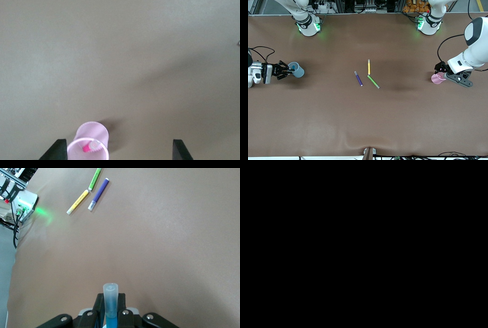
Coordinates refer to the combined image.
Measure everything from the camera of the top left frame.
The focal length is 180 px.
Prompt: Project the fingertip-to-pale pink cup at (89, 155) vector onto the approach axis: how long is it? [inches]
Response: around 11.0 inches

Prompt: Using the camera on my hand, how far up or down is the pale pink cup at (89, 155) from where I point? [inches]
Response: 5.8 inches down

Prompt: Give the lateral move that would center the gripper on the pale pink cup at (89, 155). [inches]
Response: 3.9 inches left

